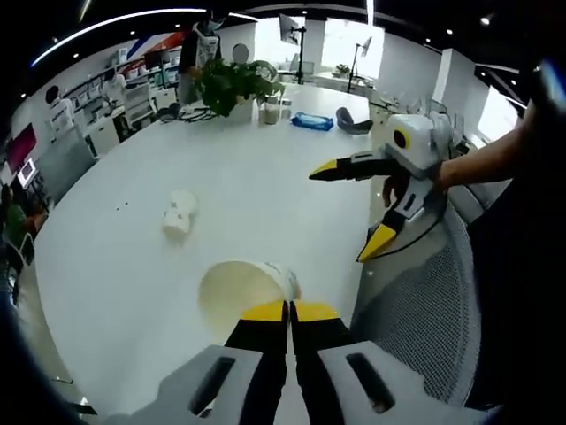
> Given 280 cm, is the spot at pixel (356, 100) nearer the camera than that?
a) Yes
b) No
a
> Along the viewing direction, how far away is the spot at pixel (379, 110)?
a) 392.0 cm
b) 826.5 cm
a
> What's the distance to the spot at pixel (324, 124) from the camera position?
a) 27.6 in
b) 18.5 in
a
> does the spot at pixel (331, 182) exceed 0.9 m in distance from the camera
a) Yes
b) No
b
